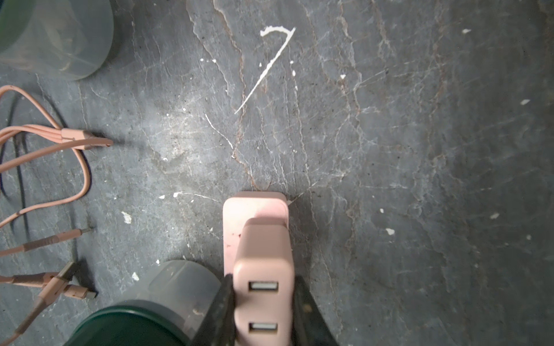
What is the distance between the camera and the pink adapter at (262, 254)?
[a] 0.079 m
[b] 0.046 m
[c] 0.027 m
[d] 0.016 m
a
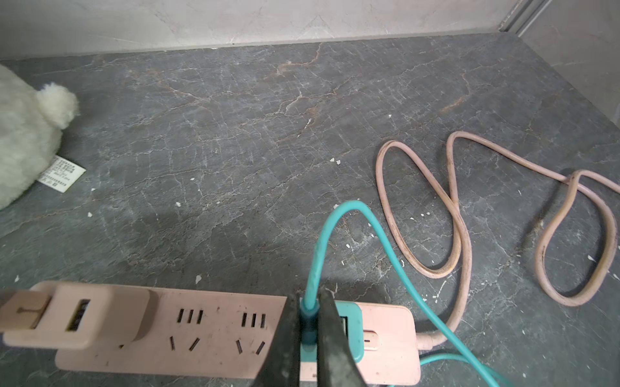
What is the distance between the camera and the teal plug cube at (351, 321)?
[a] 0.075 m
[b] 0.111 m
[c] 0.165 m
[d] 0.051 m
b
